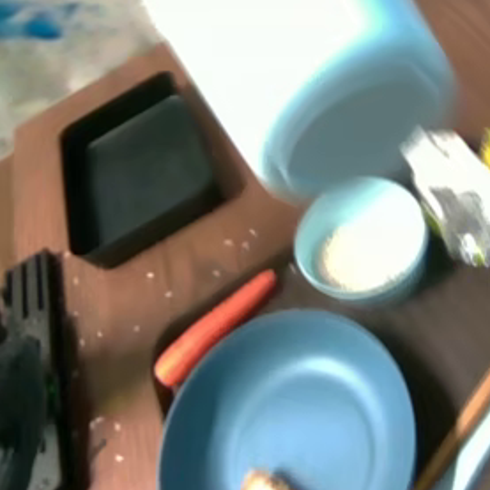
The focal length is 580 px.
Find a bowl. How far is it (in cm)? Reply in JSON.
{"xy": [370, 202], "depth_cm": 55.3}
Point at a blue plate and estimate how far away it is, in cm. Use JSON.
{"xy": [292, 407], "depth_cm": 47.5}
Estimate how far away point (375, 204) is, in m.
0.551
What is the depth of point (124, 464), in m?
0.498
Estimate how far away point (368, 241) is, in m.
0.547
